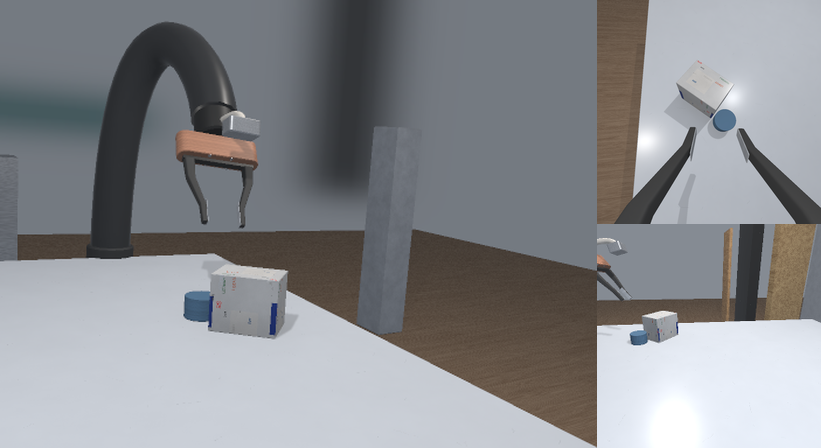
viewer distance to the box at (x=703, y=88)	18.9 centimetres.
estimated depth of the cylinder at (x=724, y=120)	22.3 centimetres.
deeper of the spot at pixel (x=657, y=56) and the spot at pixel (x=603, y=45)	The spot at pixel (x=603, y=45).
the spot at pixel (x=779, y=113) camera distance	27.5 centimetres.
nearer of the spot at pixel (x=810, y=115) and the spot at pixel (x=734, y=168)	The spot at pixel (x=734, y=168).
